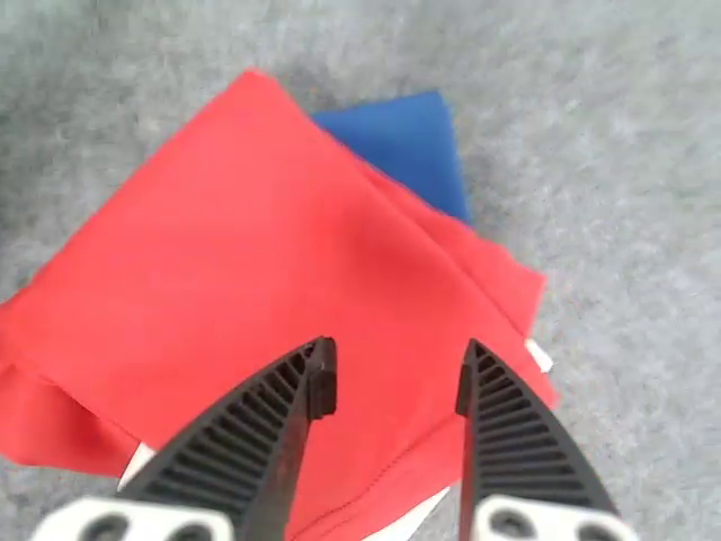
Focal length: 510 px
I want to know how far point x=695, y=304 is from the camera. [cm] Approx. 33.4cm.
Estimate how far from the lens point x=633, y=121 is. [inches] Approx. 12.9in.
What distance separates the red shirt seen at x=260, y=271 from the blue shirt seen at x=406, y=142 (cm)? Approx. 11.8cm.
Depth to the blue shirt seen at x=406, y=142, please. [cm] Approx. 26.5cm.
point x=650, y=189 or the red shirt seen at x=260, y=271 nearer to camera The red shirt seen at x=260, y=271.
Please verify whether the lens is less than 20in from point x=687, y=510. Yes.
